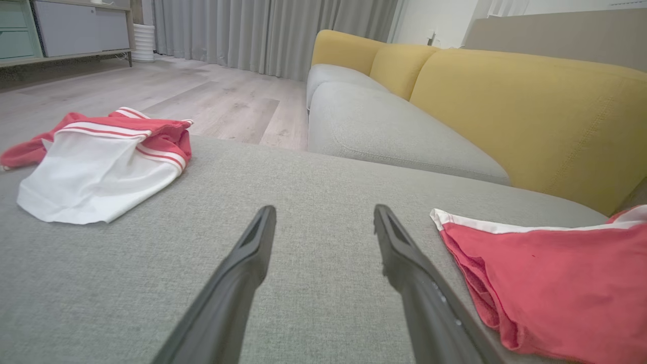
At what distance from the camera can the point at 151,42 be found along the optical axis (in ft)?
8.42

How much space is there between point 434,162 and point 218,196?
1.848 ft

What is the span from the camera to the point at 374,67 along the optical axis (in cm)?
247.7

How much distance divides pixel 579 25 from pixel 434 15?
146.5cm

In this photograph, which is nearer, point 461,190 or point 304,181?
point 304,181

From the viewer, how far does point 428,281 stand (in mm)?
69

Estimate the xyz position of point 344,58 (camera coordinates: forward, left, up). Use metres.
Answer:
(2.578, -0.215, 1.420)

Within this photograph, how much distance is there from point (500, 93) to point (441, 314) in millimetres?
1069

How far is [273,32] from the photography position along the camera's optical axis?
3189 mm

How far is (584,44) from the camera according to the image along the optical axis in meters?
0.86

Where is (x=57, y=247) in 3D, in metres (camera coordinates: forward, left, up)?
(0.185, 0.212, -0.043)

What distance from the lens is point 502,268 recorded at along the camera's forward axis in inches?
9.16

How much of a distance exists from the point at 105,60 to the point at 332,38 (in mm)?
2278

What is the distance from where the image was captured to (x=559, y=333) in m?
0.19

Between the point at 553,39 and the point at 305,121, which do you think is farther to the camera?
the point at 305,121

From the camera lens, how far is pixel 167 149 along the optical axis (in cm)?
28.6

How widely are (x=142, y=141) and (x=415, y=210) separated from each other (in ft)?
1.08

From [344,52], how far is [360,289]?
9.249ft

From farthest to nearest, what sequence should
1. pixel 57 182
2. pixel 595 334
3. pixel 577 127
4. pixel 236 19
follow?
pixel 236 19 → pixel 577 127 → pixel 57 182 → pixel 595 334

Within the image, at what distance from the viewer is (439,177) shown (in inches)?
17.96

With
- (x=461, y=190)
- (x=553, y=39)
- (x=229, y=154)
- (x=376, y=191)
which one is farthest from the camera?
(x=553, y=39)

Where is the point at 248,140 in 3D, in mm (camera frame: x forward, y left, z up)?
(1381, 423, 294)

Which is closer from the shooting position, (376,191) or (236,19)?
(376,191)
